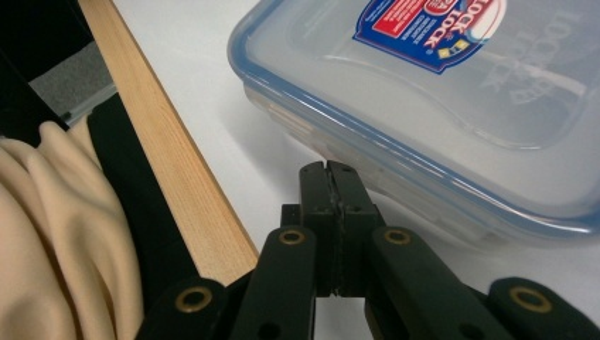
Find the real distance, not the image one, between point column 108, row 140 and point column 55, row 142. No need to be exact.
0.05 m.
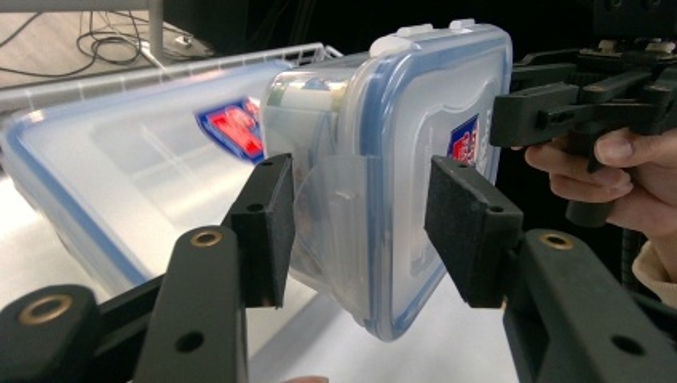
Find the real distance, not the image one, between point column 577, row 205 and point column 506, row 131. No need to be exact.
0.13 m.
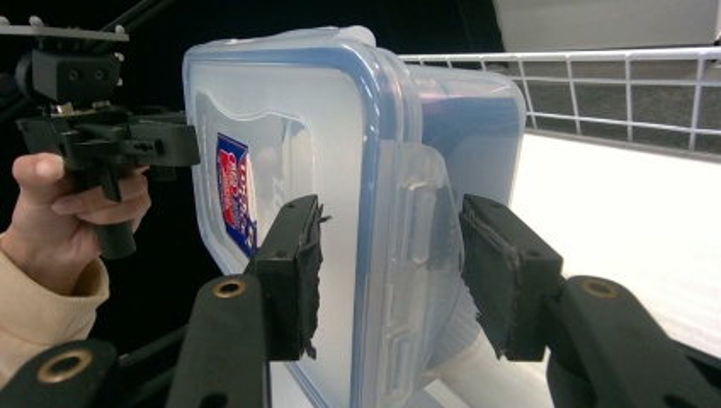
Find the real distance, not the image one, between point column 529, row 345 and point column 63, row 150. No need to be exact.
0.26 m.
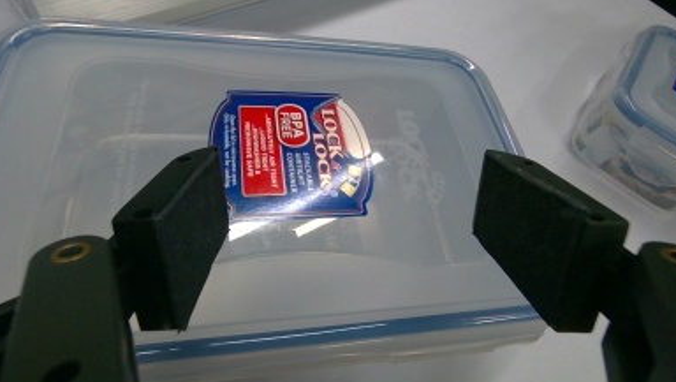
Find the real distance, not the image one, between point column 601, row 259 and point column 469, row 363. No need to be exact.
0.12 m.
